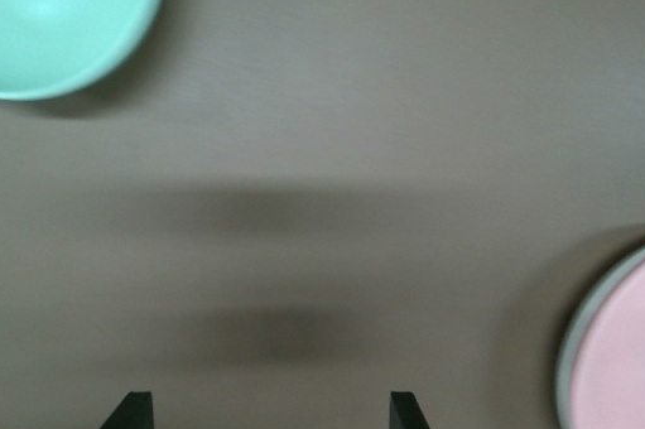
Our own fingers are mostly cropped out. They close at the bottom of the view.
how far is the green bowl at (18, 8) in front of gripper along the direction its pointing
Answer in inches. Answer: 4.0 inches
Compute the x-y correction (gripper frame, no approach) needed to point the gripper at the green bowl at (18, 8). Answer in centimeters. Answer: 13.6 centimeters to the left, 16.6 centimeters up
